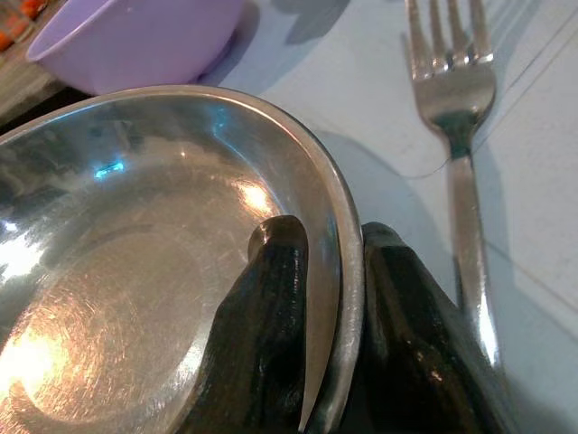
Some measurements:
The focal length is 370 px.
lens-to-spot at pixel (535, 385) distance (cm) = 8
closer one (the spot at pixel (135, 51), the spot at pixel (453, 21)) = spot at pixel (453, 21)
camera range gap the spot at pixel (361, 182) over the spot at pixel (554, 172) (cm) = 2
the spot at pixel (384, 299) compared to the spot at pixel (140, 164), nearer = spot at pixel (384, 299)
